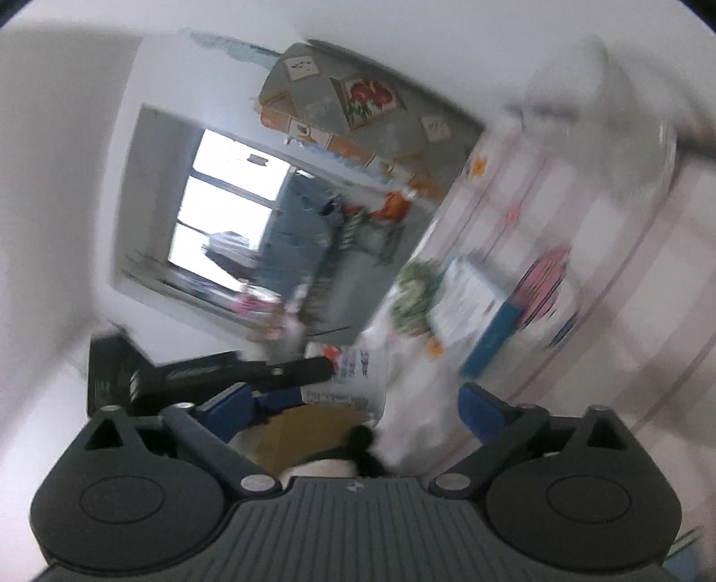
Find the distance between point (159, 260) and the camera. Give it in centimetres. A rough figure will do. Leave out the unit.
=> 371
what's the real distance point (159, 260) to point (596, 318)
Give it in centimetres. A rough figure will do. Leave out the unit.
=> 447
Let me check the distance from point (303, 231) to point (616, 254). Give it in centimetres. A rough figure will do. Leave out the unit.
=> 402
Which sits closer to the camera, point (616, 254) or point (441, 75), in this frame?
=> point (616, 254)
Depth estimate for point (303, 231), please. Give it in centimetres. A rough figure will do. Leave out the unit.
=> 399
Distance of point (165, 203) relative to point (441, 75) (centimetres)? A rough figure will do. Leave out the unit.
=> 386
